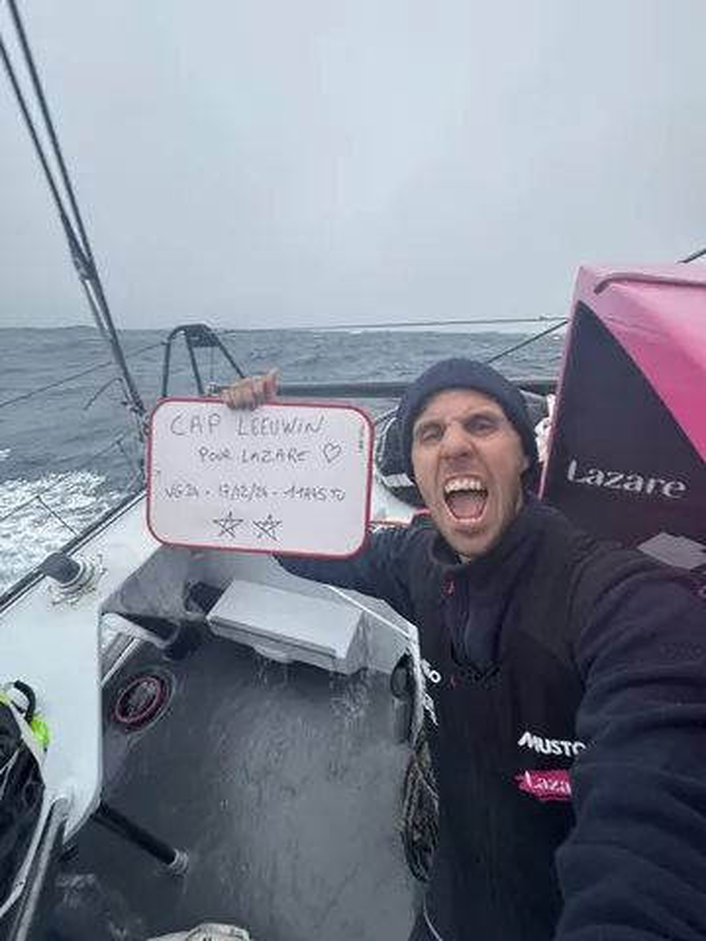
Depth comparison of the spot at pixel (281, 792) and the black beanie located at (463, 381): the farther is the spot at pixel (281, 792).
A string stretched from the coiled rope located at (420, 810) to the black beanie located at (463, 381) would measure ninety-eight centimetres.
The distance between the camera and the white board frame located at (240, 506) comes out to one hundred seven centimetres.
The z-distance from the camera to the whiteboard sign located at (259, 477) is one hundred four centimetres.
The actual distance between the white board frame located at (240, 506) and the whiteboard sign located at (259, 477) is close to seven centimetres.
